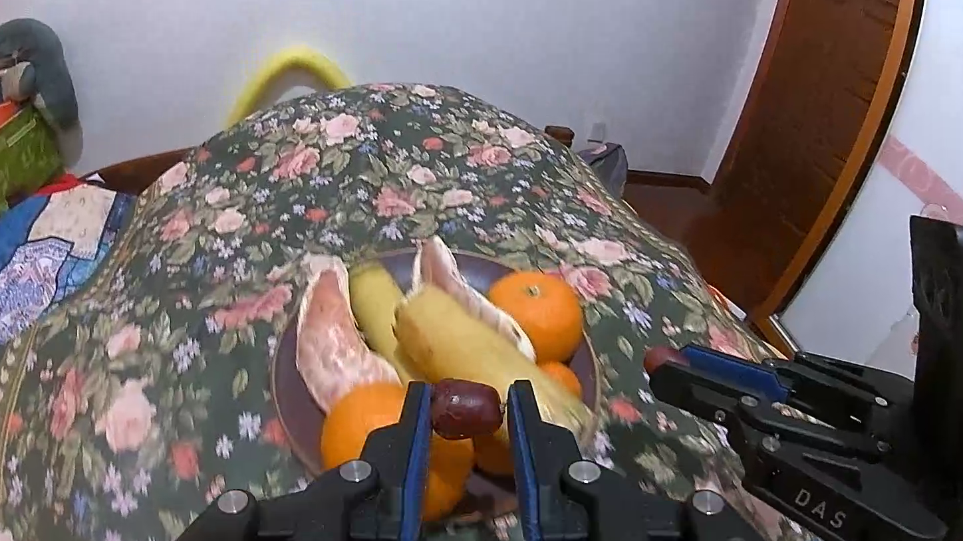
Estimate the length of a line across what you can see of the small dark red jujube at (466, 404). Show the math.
Physical span ≈ 1.8 cm
Opposite edges: (466, 380), (467, 438)
Span in the image = √((467 - 466)² + (438 - 380)²) = 58 px
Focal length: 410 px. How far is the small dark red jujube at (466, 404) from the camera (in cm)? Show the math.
Depth = focal length × physical span / span in the image = 410 × 1.8 / 58 = 12.7 cm
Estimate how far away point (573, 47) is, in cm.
137.2
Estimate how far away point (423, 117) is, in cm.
55.4
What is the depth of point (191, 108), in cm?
105.7
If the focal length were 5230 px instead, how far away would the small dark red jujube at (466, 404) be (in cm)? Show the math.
Depth = focal length × physical span / span in the image = 5230 × 1.8 / 58 = 162.3 cm
